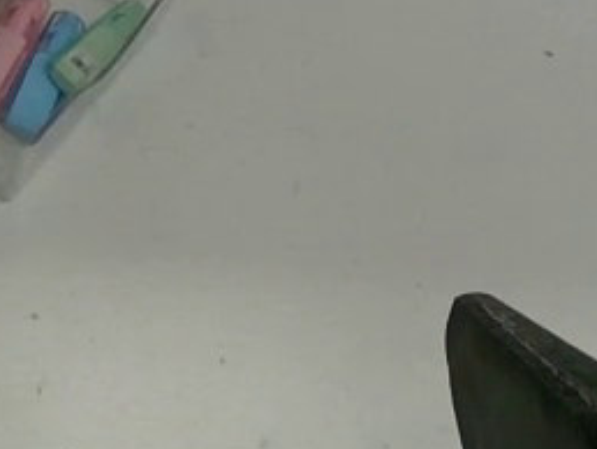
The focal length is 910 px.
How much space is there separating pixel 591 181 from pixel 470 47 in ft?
0.399

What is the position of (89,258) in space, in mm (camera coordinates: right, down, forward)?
(-105, 17, 451)

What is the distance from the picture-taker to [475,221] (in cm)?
56.6

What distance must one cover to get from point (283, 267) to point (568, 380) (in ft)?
1.286

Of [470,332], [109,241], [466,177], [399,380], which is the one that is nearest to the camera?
[470,332]

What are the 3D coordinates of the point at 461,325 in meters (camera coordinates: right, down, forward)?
(0.025, 0.016, 0.145)

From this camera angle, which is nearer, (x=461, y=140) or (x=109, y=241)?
(x=109, y=241)

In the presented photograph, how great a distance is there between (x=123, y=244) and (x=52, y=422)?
99 mm

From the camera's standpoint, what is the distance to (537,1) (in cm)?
69.1

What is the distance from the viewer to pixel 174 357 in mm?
446

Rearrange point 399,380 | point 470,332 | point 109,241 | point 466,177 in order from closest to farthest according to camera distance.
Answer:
point 470,332, point 109,241, point 399,380, point 466,177

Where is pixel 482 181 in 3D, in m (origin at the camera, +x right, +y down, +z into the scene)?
(0.115, -0.027, 0.584)

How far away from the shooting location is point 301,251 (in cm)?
50.4

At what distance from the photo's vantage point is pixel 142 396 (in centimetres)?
43.0

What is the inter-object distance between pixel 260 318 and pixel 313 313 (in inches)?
1.24

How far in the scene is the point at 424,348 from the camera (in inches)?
19.99

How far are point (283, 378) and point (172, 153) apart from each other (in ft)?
0.449

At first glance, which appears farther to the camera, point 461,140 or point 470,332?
point 461,140

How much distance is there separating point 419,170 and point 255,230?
12.5 centimetres

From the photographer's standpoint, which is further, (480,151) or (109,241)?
(480,151)

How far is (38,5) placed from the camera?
1.615 feet

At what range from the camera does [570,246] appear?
58.8cm

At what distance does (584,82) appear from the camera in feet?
2.195
